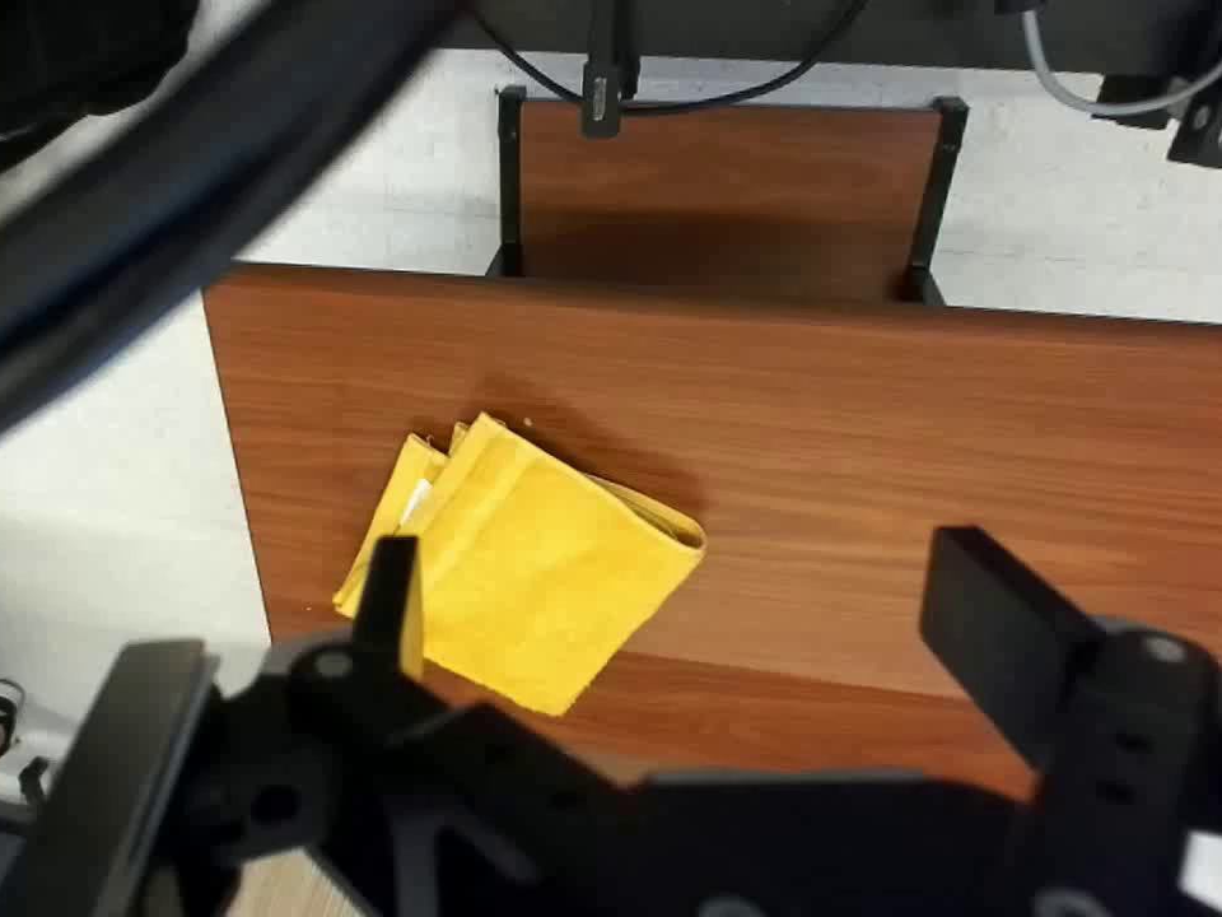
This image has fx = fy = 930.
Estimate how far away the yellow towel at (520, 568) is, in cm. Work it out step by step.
Physical size: about 17.5 cm
Edge pixels: (380, 498), (636, 627)
Size in pixels = sqrt((636 - 380)^2 + (627 - 498)^2) = 287 px
Depth = focal length * physical size / size in pixels = 930 * 17.5 / 287 = 56.7 cm
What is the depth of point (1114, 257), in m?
1.078
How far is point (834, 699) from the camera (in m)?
0.598
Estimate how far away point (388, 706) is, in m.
0.105
